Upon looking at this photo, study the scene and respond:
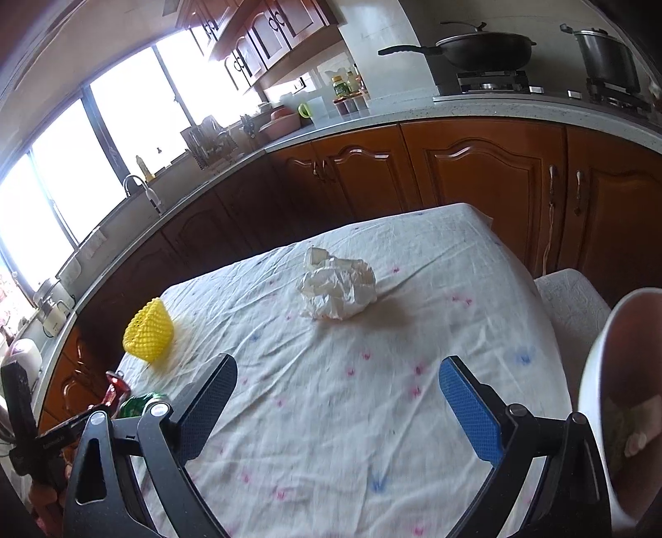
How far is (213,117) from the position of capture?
1287mm

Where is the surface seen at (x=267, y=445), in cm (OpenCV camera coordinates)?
(-5.7, 13.3, 17.5)

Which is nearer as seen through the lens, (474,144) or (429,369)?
(429,369)

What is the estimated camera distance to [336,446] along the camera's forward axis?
0.517 ft

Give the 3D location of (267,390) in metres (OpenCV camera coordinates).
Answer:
(-0.065, 0.100, 0.218)

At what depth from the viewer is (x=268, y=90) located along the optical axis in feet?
5.40

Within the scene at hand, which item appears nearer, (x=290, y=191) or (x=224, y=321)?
(x=224, y=321)

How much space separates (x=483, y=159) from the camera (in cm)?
49.6

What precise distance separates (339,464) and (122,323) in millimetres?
1429

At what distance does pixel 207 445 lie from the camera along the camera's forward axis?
0.19 m

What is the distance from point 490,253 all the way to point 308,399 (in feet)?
0.73

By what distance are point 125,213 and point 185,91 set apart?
1.06m

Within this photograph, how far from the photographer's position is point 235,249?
133.7 cm

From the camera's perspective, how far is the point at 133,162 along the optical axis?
3.940 ft

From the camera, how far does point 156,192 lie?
128.6cm

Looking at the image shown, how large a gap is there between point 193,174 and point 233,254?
2.222ft

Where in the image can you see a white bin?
(600,373)

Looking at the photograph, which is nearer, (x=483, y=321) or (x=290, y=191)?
(x=483, y=321)
